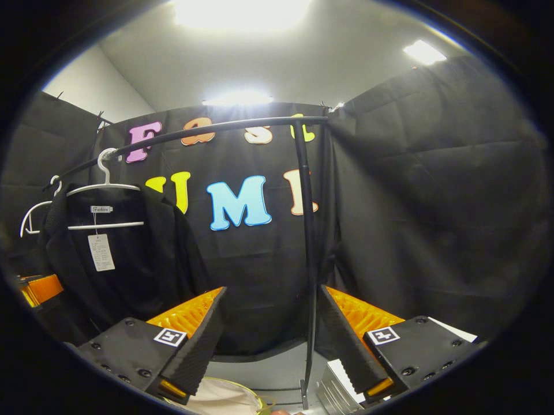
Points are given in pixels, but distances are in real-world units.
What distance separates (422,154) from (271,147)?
0.850m

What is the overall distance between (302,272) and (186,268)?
76.8 centimetres

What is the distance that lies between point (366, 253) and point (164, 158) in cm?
132.8

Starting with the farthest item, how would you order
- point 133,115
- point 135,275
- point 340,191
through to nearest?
point 133,115
point 340,191
point 135,275

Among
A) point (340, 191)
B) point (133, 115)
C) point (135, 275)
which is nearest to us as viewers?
point (135, 275)

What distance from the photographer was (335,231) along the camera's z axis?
1.016 m

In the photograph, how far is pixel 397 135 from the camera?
2.158ft

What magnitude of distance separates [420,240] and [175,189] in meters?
1.315

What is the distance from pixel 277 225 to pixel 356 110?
0.944m

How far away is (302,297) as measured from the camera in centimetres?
100.2

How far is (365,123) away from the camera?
857 millimetres

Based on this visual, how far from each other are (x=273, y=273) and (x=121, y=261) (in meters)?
0.836

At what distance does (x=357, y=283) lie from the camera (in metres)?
0.840

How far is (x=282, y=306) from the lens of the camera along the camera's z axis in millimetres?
980

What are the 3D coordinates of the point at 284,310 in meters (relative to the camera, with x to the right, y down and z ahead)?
(0.052, 0.726, 0.984)

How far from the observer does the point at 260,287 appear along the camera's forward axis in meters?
0.978

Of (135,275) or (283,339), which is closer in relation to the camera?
(135,275)

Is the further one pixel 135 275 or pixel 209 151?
pixel 209 151

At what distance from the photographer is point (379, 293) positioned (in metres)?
0.736

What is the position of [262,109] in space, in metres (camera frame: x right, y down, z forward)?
(-0.101, -0.826, 1.184)

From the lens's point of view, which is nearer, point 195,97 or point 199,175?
point 199,175

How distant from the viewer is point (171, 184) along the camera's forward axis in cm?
98.1

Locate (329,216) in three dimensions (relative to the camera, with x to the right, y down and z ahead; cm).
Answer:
(29.9, 5.7, 102.4)
